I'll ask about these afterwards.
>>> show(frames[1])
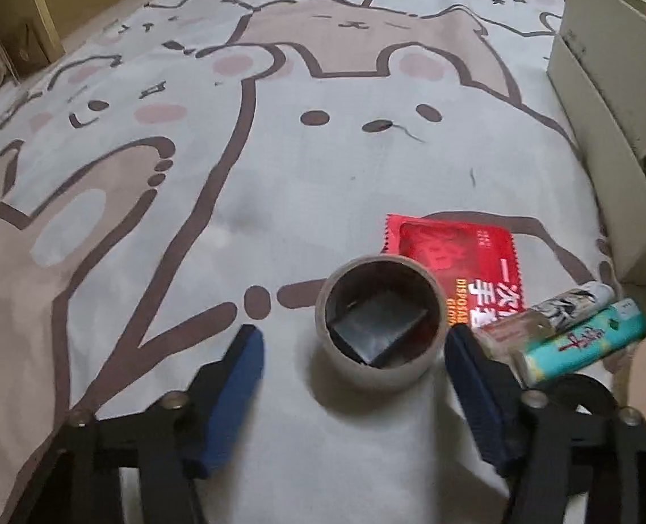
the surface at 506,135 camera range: 20.5 centimeters
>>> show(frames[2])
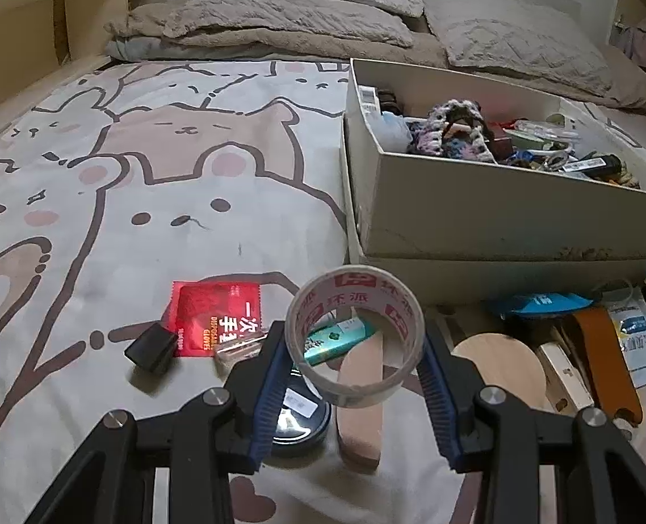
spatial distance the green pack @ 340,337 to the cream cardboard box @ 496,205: 12.6 centimeters
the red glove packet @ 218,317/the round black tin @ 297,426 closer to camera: The round black tin
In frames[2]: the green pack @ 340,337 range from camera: 21.7 centimeters
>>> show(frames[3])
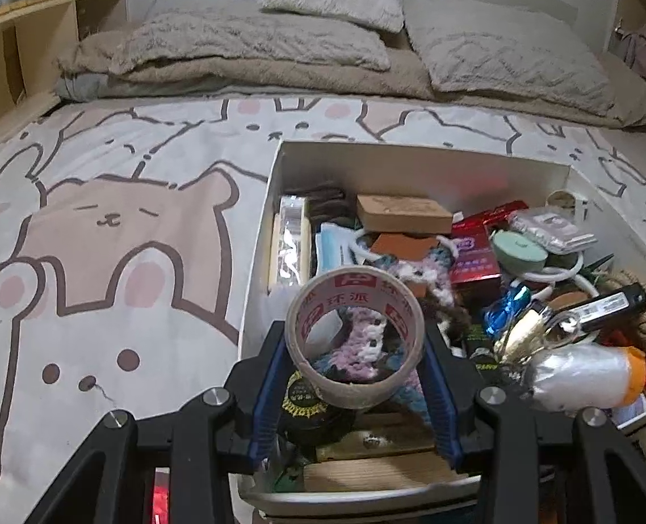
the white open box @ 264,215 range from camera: 20.8 centimeters
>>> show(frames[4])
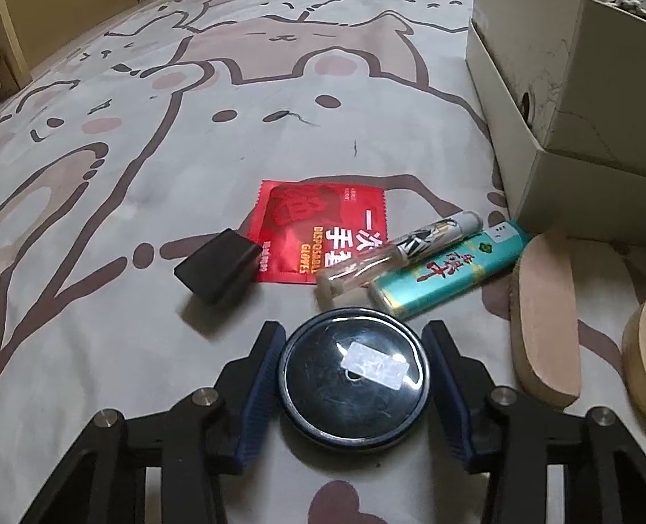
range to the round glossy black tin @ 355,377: 10.1 centimeters
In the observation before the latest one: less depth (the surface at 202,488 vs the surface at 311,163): The surface at 202,488
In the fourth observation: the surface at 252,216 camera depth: 16.8 centimeters
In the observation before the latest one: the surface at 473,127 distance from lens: 60.9 centimeters
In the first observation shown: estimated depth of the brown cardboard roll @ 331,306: 11.6 centimeters
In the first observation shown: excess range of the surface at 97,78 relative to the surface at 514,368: 16.1 centimeters
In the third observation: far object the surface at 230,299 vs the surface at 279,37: The surface at 279,37
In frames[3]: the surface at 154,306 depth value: 29.0 centimeters
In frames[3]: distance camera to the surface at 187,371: 24.7 centimeters
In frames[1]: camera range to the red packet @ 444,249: 15.1 centimeters
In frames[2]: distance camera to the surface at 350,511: 14.1 centimeters
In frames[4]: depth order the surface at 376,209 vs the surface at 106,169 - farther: The surface at 106,169
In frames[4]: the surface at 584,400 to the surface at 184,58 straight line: 46.8 centimeters
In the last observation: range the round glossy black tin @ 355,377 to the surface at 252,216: 9.8 centimeters
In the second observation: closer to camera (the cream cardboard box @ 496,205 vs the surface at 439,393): The surface at 439,393
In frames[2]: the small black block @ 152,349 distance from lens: 18.1 centimeters
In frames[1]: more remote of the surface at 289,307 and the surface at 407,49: The surface at 407,49
